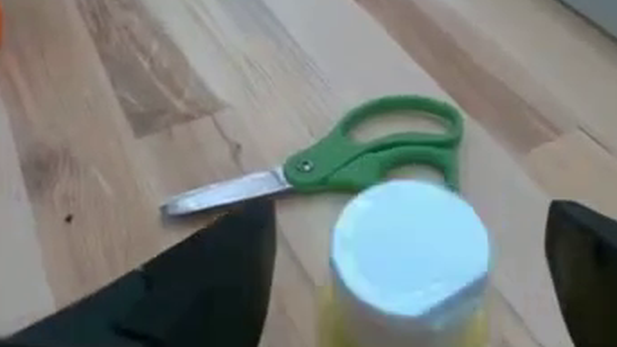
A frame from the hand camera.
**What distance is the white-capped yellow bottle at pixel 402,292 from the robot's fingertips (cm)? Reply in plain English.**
The straight-line distance between the gripper tips and the white-capped yellow bottle at pixel 402,292 is 2.3 cm.

